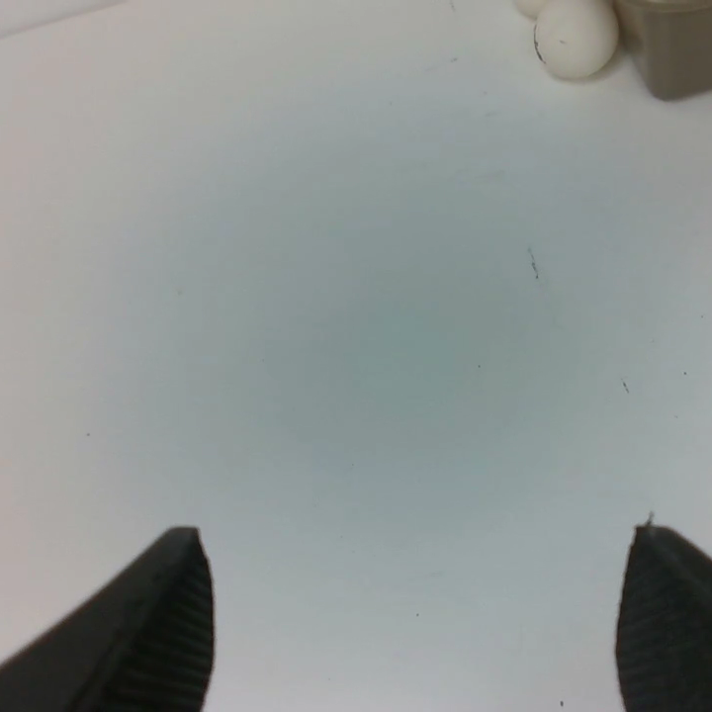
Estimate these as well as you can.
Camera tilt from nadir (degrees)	31
